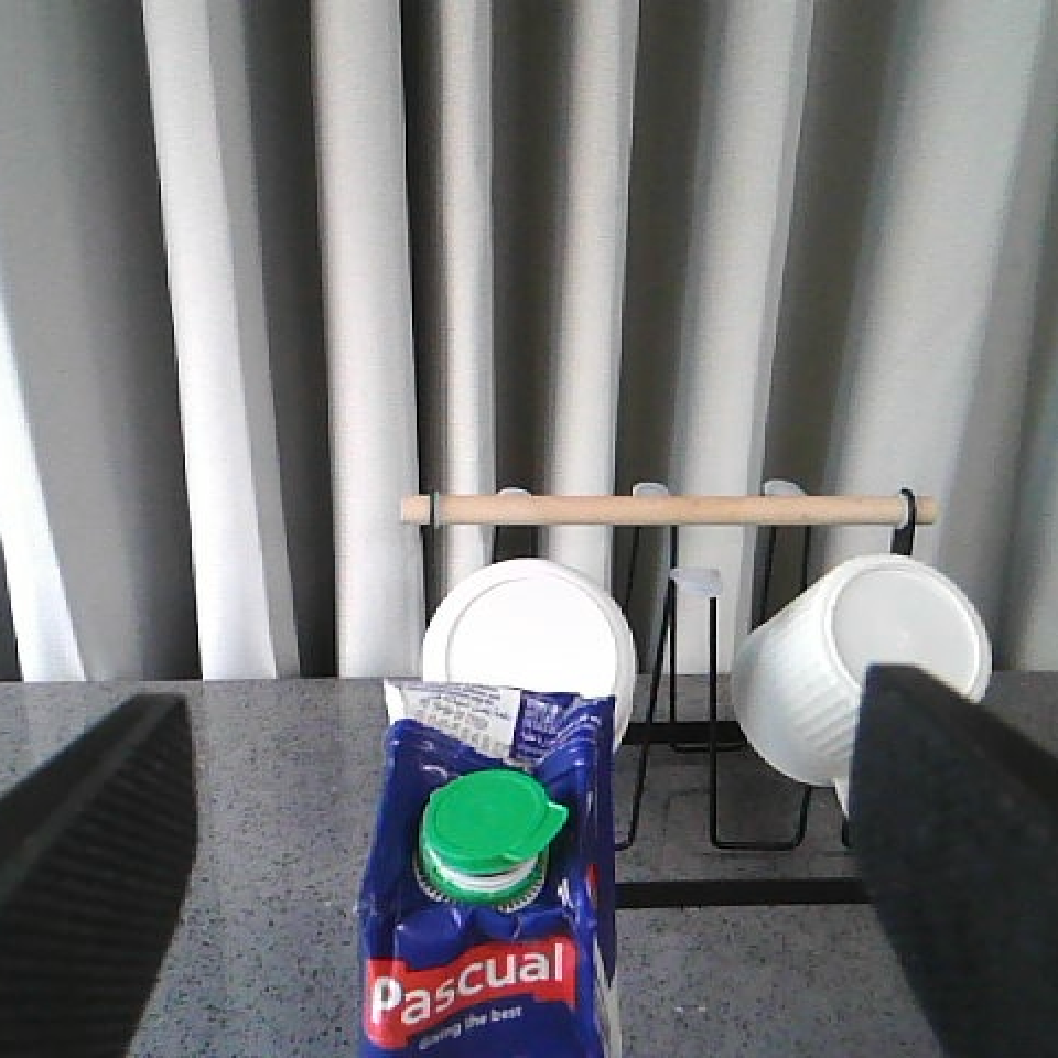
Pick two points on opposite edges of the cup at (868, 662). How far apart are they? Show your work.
True span ≈ 11.7 cm
Edges: (760, 753), (957, 589)
Apparent span = sqrt((957 - 760)^2 + (753 - 589)^2) = 256 px
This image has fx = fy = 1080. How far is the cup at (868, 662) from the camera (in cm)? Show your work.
Depth = focal length * true span / apparent span = 1080 * 11.7 / 256 = 49.4 cm
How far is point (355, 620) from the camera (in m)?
0.673
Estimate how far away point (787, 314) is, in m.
0.648
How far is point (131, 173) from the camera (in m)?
0.597
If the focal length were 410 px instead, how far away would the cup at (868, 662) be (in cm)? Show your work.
Depth = focal length * true span / apparent span = 410 * 11.7 / 256 = 18.7 cm
